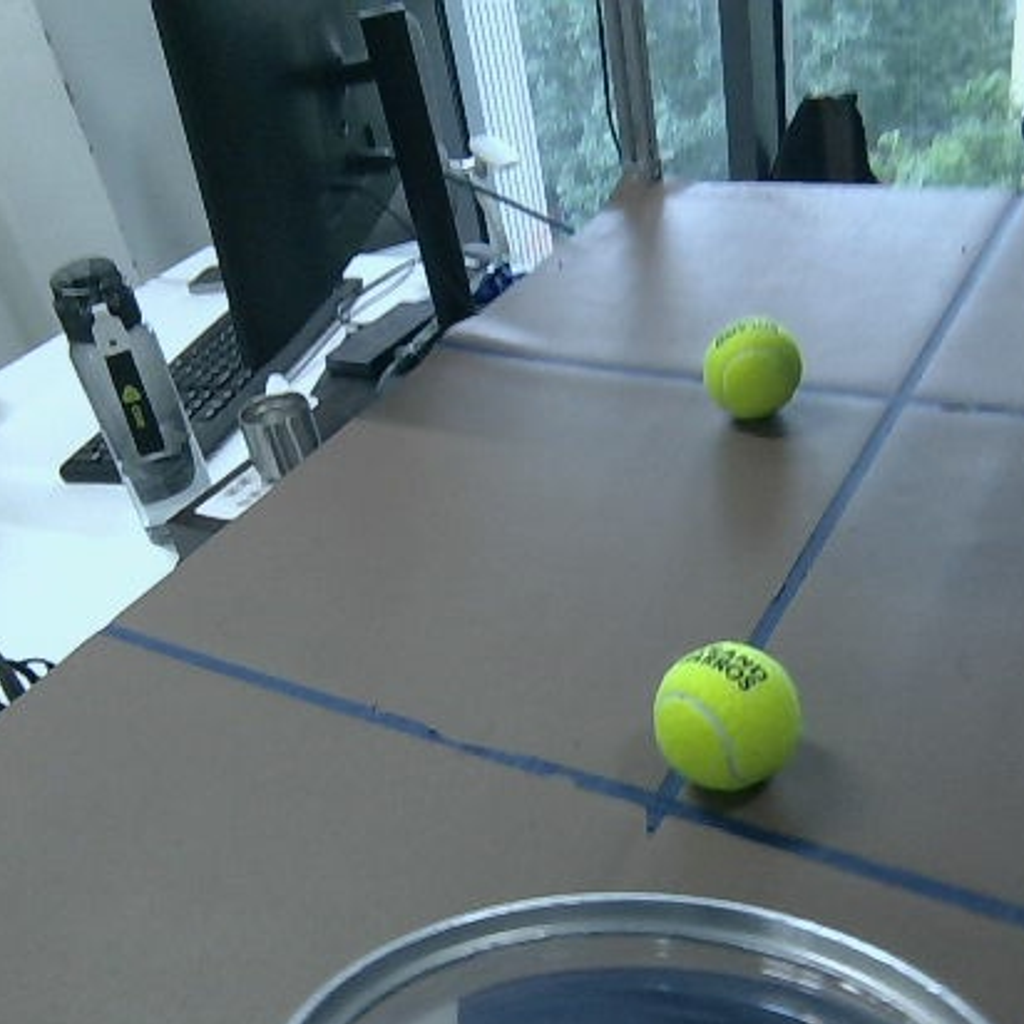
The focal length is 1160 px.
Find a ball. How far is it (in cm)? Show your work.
Position in the image: (729, 714)
Opposite edges: (726, 642), (726, 791)
Size in the image = 791 - 642 = 149 px
Actual size: about 6.9 cm
Depth = focal length * actual size / size in the image = 1160 * 6.9 / 149 = 53.7 cm
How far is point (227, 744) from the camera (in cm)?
63.5
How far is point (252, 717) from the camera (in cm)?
65.1
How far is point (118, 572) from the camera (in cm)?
98.1
